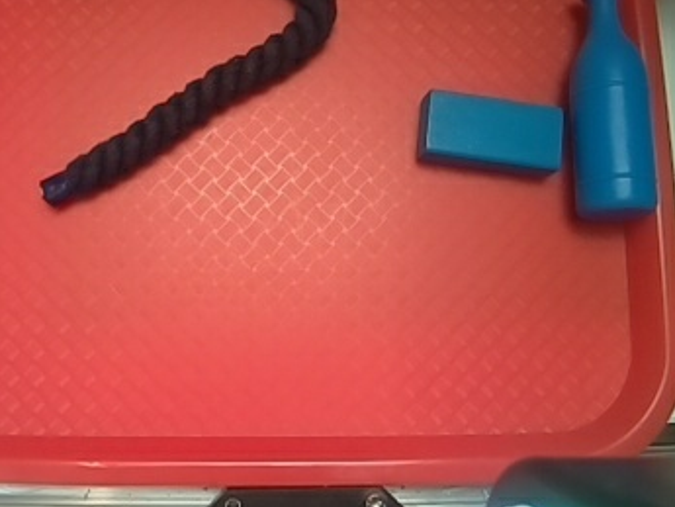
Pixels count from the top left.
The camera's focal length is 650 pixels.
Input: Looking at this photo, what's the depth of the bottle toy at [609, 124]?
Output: ~297 millimeters
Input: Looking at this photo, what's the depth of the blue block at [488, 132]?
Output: ~302 millimeters
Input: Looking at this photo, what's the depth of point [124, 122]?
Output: ~288 millimeters
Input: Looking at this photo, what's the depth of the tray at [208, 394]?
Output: ~277 millimeters
